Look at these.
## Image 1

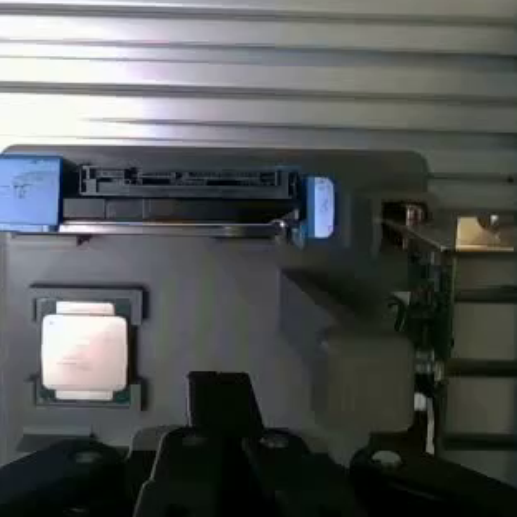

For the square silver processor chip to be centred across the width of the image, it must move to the right.
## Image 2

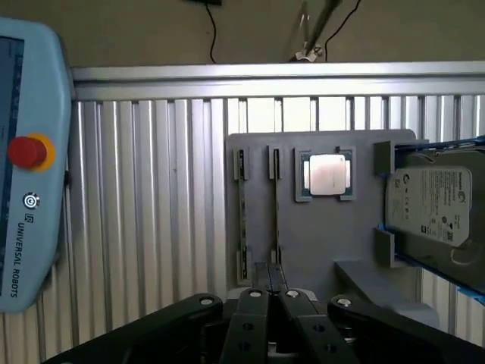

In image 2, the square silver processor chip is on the right.
